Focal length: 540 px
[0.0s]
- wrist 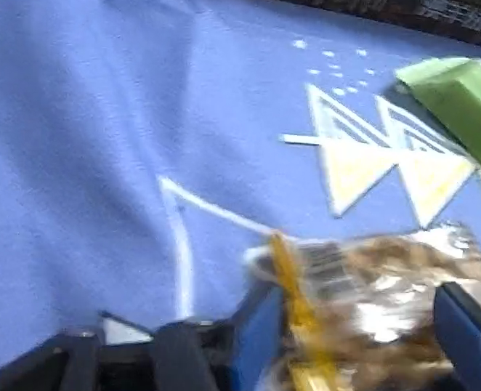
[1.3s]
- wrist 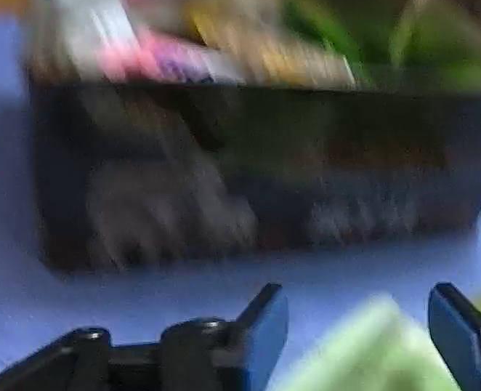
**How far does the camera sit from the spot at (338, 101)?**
16.8 cm

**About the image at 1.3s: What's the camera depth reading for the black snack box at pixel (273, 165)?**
18.0 cm

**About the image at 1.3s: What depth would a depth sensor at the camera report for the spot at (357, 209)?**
20.7 cm

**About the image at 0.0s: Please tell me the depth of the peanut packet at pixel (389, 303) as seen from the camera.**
15.7 cm

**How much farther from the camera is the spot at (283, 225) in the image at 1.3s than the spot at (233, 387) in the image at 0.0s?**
10.7 cm

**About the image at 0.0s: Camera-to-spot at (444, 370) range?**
15.0 cm

